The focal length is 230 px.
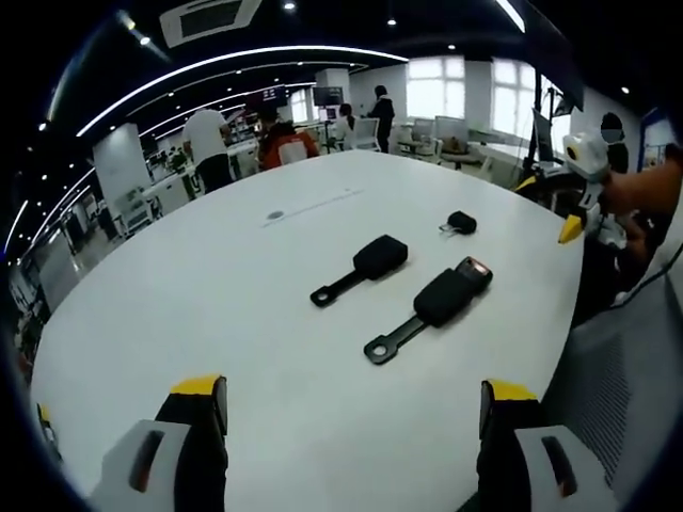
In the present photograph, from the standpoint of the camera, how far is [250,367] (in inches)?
8.48

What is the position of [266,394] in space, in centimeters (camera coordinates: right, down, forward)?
(-8.5, 11.9, 19.1)

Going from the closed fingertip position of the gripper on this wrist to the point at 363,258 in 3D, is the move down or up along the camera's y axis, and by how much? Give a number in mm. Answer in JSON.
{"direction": "up", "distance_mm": 81}

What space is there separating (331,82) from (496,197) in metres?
5.854

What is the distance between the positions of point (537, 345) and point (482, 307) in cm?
9.3

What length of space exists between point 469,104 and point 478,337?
5.013 metres

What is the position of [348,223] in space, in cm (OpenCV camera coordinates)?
(-0.7, -10.2, 43.9)

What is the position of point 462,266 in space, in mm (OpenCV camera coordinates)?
(153, -12, 288)

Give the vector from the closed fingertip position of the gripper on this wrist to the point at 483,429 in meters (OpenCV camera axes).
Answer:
(0.051, 0.005, -0.050)

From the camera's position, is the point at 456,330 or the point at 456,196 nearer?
the point at 456,330

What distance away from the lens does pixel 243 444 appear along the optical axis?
0.485ft

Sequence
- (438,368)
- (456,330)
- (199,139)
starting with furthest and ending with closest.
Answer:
(199,139) > (456,330) > (438,368)

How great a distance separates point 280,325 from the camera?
0.845 feet

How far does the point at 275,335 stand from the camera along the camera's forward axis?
0.248 m

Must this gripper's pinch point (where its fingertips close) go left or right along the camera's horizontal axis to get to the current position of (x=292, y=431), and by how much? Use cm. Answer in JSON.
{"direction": "left", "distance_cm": 5.7}

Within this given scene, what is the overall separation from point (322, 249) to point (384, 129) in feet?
10.565

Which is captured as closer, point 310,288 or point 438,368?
point 438,368

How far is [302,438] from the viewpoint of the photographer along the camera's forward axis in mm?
158

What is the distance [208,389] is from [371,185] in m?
0.630

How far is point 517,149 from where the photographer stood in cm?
176.1

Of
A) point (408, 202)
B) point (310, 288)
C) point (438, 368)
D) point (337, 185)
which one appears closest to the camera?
point (438, 368)

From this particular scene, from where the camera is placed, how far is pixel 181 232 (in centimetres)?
50.4

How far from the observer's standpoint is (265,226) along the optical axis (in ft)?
1.500

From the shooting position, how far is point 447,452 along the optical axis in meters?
0.137

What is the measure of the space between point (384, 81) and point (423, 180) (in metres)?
5.517

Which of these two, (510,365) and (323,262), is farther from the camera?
(323,262)

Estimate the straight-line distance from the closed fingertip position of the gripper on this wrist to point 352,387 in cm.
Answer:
9.5
